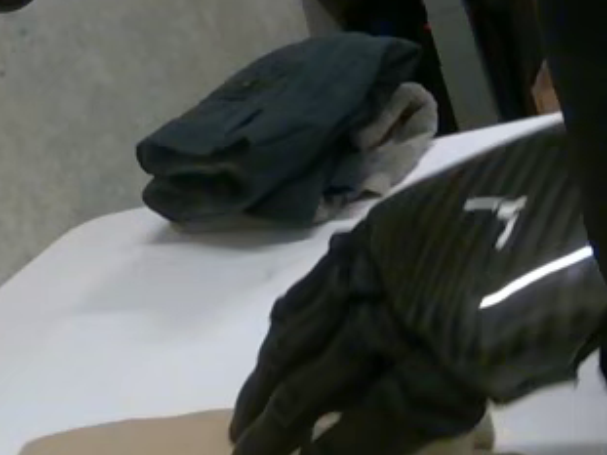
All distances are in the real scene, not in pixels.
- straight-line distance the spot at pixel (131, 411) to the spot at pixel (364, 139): 0.316 m.
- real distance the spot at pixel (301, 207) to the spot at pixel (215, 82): 0.755 m.
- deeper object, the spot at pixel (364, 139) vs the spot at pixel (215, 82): The spot at pixel (215, 82).
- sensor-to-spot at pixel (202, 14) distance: 1.324 m.
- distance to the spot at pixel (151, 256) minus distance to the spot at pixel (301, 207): 0.106 m.
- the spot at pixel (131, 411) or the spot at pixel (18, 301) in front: The spot at pixel (131, 411).
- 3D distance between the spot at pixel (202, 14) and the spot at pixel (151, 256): 0.711 m.
